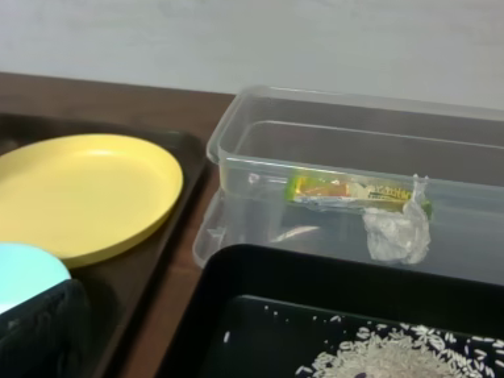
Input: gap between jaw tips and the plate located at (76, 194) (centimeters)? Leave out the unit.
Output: 34.6
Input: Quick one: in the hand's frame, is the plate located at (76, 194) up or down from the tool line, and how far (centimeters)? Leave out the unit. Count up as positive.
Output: -11.5
